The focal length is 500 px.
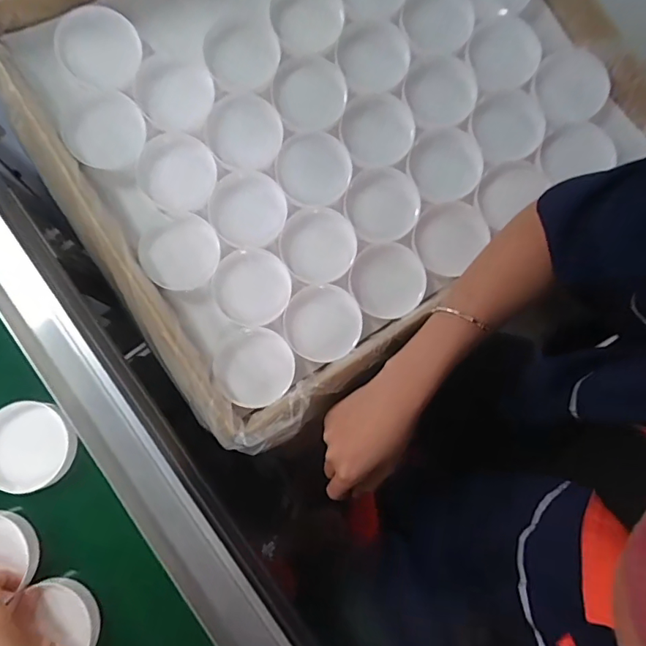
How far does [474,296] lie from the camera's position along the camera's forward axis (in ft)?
1.383

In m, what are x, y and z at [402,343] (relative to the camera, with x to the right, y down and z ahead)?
(0.074, 0.019, 0.462)

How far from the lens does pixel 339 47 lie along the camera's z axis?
505 mm

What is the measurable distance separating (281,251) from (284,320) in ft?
0.229

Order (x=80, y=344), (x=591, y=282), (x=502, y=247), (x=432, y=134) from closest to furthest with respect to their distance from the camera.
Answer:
1. (x=591, y=282)
2. (x=502, y=247)
3. (x=80, y=344)
4. (x=432, y=134)

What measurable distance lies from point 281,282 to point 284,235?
0.157 feet

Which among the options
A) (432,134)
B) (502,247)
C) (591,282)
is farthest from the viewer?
(432,134)

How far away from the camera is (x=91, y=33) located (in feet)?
1.580

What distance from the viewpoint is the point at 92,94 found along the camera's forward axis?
0.487 meters

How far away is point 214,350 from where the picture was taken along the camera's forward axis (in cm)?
49.5

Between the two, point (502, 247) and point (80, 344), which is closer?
point (502, 247)

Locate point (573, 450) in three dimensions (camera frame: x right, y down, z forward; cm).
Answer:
(16.9, 8.6, 33.4)

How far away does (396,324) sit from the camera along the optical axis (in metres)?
0.475

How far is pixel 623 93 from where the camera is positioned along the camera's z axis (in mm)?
511

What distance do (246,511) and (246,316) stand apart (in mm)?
493

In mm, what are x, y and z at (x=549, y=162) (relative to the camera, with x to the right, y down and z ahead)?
(241, -171, 529)

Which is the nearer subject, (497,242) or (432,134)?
(497,242)

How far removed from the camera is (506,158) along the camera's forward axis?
0.517 meters

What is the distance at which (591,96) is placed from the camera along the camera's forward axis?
0.525m

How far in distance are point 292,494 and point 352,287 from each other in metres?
0.525

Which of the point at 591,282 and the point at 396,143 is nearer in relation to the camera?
the point at 591,282

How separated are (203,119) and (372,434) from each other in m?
0.365

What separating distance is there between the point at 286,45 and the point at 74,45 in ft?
0.674
